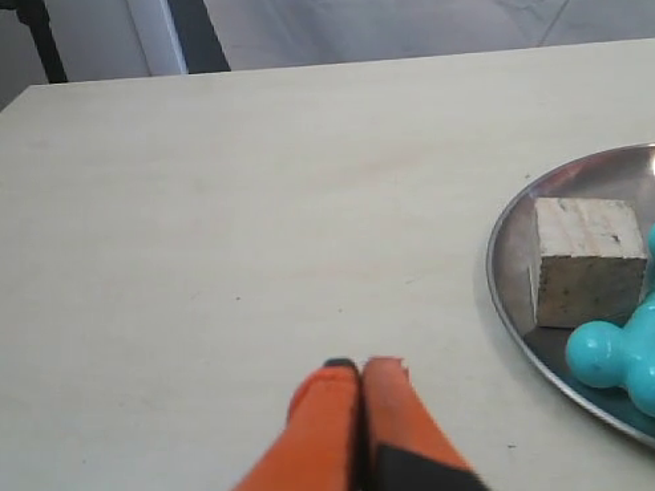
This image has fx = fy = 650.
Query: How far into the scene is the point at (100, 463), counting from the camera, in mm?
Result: Roughly 320 millimeters.
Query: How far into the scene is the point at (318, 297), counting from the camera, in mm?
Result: Roughly 391 millimeters.
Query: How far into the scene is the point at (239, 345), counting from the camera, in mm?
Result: Roughly 368 millimeters.
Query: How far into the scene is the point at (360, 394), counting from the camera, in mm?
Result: Roughly 101 millimeters.
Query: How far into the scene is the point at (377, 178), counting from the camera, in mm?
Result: Roughly 486 millimeters.
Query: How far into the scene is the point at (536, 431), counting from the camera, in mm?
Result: Roughly 299 millimeters.
